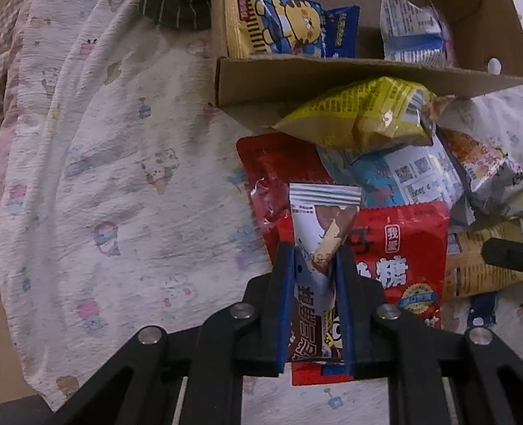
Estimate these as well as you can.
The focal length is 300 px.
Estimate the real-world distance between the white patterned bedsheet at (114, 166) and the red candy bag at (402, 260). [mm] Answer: ~207 millimetres.
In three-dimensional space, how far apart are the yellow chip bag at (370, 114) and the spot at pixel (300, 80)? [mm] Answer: ~50 millimetres.
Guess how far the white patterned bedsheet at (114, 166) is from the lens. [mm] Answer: ~202 millimetres.
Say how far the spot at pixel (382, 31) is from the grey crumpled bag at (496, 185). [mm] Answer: ~163 millimetres.
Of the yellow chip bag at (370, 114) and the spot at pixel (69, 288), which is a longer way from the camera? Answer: The spot at pixel (69, 288).
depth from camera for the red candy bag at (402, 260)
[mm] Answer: ~171 millimetres.
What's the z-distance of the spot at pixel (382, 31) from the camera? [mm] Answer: ~211 millimetres.
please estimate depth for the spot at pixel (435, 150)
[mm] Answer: ~172 millimetres.
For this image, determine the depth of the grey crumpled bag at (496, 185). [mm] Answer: ~181 millimetres.
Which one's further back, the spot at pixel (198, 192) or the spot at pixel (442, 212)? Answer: The spot at pixel (198, 192).
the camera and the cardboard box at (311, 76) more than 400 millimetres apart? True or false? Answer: False.
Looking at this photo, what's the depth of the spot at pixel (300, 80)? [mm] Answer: ~172 millimetres.
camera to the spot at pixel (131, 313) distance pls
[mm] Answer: ~184 millimetres.
